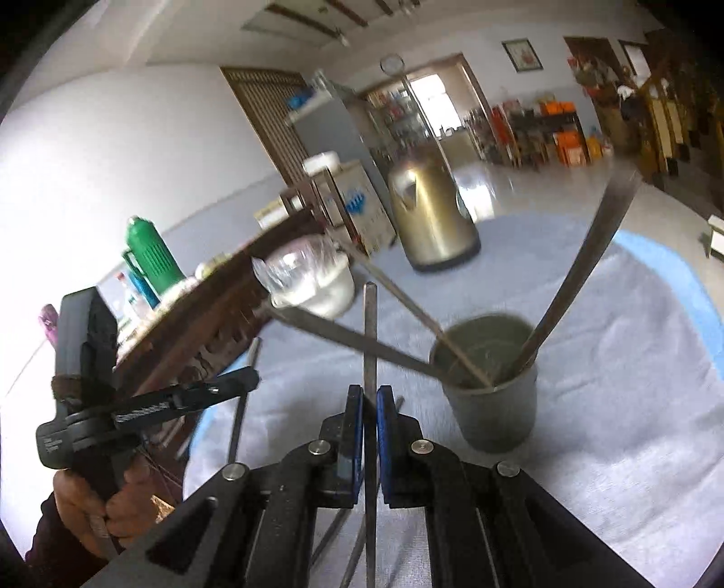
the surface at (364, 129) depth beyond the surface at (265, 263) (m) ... 2.02
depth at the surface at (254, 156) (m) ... 2.05
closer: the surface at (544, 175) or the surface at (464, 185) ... surface at (544, 175)
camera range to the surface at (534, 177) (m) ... 2.64
